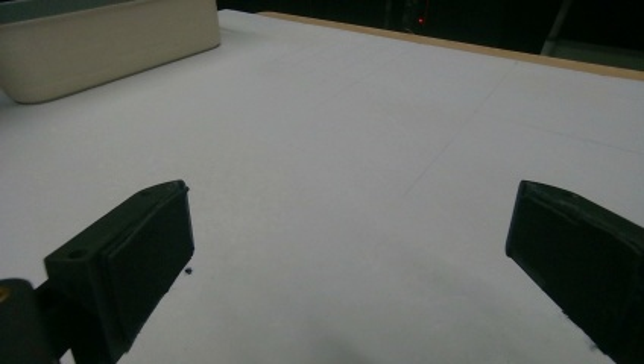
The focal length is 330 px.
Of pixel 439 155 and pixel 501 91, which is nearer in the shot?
pixel 439 155

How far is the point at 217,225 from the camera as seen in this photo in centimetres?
19.0

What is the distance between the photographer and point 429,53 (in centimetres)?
40.4

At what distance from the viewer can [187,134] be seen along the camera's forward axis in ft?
0.886

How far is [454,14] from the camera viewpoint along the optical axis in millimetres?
1588

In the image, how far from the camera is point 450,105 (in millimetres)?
296

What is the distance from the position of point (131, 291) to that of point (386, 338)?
0.106 m

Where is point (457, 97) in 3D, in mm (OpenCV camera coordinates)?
(128, -80, 307)

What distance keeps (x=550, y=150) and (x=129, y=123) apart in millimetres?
338

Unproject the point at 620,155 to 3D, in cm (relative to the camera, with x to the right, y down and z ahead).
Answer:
(21.2, -1.9, 23.2)

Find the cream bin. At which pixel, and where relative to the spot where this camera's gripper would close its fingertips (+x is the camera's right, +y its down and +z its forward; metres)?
(107, 46), offset (-0.231, -0.151, 0.228)

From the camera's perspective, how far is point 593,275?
69mm

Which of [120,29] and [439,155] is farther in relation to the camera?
[120,29]

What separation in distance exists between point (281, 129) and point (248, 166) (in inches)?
2.05

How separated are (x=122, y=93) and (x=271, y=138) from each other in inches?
7.49

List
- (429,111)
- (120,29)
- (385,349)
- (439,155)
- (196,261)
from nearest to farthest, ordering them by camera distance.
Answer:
(385,349)
(196,261)
(439,155)
(429,111)
(120,29)

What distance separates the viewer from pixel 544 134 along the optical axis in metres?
0.255

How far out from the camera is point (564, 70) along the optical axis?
0.352 m
